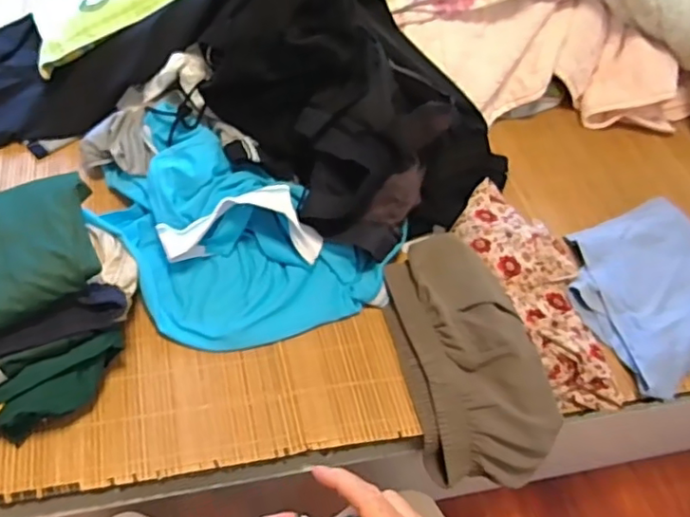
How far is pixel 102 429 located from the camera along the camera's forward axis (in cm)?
66.1

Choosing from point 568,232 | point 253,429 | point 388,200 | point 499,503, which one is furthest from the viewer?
point 499,503

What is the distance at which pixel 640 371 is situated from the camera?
0.830 meters

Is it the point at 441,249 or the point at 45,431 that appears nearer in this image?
the point at 45,431

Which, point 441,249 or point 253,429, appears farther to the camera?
point 441,249

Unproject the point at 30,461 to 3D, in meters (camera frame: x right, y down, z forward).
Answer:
(-0.348, 0.224, 0.625)

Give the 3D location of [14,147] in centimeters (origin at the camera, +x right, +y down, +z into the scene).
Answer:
(-50.3, -16.8, 82.3)

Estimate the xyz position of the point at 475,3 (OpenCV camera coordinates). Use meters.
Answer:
(0.207, -0.416, 0.962)

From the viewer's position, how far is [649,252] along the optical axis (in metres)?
0.929

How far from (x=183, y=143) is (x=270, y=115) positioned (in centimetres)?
12.6

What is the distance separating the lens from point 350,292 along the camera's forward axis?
0.818 metres

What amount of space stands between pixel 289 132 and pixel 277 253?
169 millimetres

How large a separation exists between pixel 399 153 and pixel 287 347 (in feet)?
0.950

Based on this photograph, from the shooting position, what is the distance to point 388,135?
0.764m

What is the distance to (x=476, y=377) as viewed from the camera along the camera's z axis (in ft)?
2.500

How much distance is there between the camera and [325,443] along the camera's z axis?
2.306 ft

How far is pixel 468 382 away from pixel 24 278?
1.737ft

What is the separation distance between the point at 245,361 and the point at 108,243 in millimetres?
227

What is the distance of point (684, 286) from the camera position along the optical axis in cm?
89.8

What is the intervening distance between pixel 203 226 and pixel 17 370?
0.889 feet

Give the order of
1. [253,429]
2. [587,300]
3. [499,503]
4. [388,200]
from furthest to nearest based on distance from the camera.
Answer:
[499,503]
[587,300]
[388,200]
[253,429]

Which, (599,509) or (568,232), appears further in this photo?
(599,509)

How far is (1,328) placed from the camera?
57.0 cm
